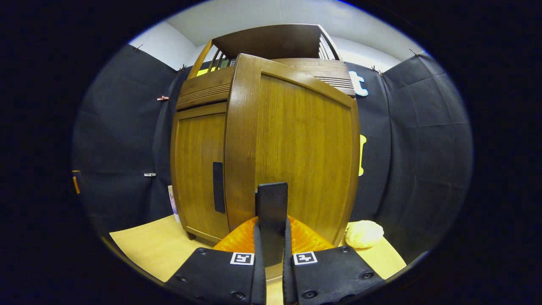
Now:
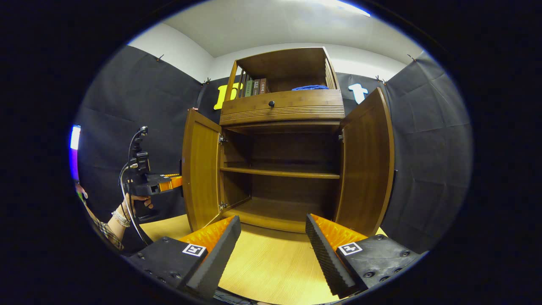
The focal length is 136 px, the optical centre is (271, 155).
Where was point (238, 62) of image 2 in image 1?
[213, 41]
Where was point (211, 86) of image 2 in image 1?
[185, 73]
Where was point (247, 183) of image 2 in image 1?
hidden
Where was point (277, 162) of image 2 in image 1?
hidden
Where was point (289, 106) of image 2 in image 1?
hidden
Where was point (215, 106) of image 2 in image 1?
hidden
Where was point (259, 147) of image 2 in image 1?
hidden
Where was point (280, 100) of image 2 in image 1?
hidden
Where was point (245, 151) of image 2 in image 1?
hidden
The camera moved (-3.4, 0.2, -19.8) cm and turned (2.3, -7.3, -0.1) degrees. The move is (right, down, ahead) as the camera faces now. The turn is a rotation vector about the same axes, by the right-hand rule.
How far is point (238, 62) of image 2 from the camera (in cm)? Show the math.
Same point in image 1: (213, 41)
Lens distortion: too large to triangulate
Estimated depth ≈ 71.8 cm
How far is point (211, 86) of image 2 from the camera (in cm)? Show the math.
Same point in image 1: (185, 73)
Lens distortion: too large to triangulate
Estimated depth ≈ 119.1 cm
